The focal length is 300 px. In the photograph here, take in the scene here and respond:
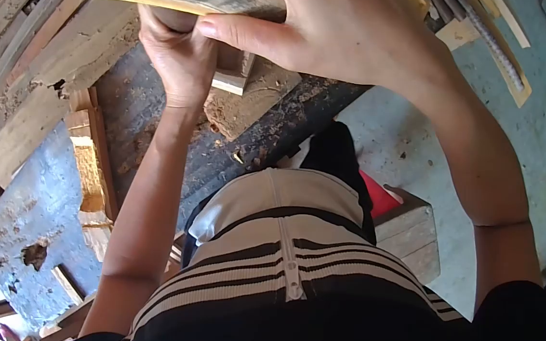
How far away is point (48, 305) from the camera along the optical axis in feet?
2.131

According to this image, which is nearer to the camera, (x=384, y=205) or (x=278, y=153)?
(x=278, y=153)

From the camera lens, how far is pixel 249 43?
15.0cm

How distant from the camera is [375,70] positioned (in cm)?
14.4

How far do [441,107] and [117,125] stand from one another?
0.621 meters

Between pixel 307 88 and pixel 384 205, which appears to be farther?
pixel 384 205

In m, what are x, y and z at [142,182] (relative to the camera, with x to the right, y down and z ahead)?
(-0.132, 0.013, 0.282)

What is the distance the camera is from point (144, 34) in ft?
0.690

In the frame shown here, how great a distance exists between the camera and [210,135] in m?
0.605

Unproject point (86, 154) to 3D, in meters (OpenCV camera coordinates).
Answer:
(-0.417, -0.037, 0.575)

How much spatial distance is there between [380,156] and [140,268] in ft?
4.061

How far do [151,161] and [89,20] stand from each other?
78.4cm

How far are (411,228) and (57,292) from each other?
107.1cm

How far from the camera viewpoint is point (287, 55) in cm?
14.7

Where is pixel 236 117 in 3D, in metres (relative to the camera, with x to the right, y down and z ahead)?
(-0.057, -0.083, 0.458)

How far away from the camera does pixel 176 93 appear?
260 millimetres

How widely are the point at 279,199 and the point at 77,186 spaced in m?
0.527

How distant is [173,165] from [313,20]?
0.675ft

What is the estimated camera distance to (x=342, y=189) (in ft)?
1.412

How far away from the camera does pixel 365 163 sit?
1343 mm
